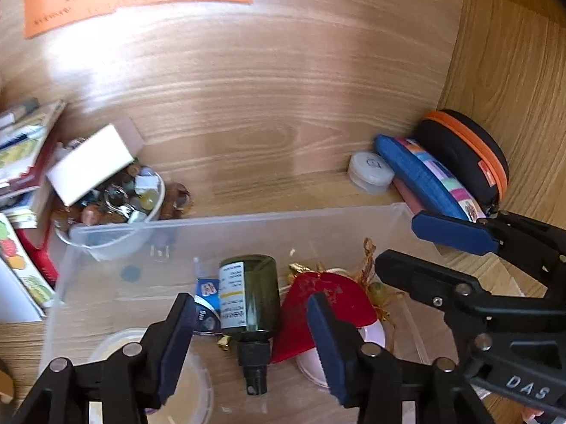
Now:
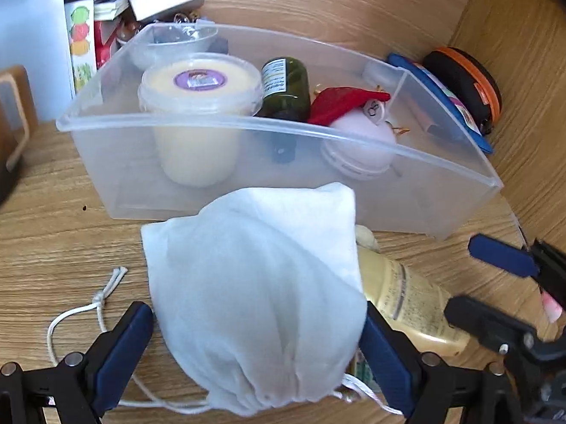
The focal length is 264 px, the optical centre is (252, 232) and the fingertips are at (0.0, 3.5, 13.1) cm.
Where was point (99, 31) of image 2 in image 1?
[27, 239]
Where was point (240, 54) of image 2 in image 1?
[191, 246]
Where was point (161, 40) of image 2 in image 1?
[98, 242]
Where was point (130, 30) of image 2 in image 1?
[63, 216]
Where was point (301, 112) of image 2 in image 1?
[270, 322]
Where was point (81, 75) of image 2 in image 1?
[31, 285]
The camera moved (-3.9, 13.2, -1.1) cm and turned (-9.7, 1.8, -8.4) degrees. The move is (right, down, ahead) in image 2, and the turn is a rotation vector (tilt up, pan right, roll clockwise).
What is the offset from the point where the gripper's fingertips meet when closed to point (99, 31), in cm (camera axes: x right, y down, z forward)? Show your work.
Same point in image 1: (27, 239)
Lens distortion: too large to triangulate
Depth by eye ≈ 14.8 cm
Right of the camera ≈ -13.2 cm
Down from the camera ≈ -17.5 cm
Offset = (right, down, depth) − fingertips = (-13.2, -17.5, 14.8) − (0.0, 3.5, 13.1) = (-13.2, -21.0, 1.7) cm
Between the fingers? no
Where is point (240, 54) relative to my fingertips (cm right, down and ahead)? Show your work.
Same point in image 1: (191, 246)
Lens distortion: too large to triangulate
Depth by eye ≈ 19.6 cm
Right of the camera ≈ -1.0 cm
Down from the camera ≈ -15.9 cm
Offset = (right, down, depth) − fingertips = (-1.0, -15.9, 19.6) − (0.0, 3.5, 13.1) = (-1.0, -19.4, 6.5) cm
Between the fingers? no
